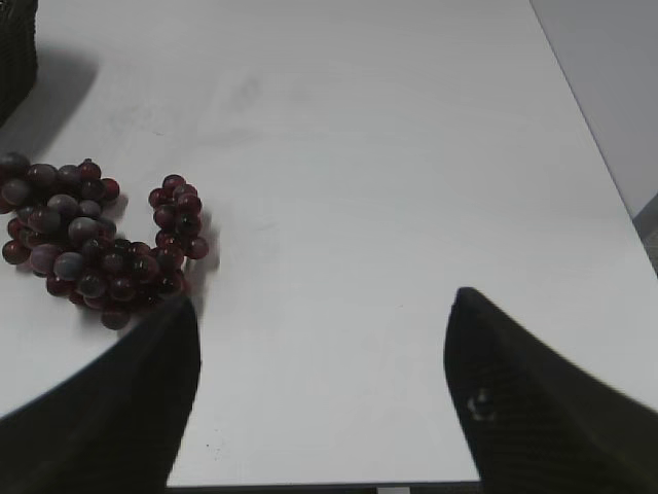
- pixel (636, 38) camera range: 17.7 in
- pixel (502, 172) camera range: 18.6 in
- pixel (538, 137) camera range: 19.7 in
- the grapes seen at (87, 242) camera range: 13.1 in
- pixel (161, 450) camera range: 3.8 in
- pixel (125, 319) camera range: 13.6 in
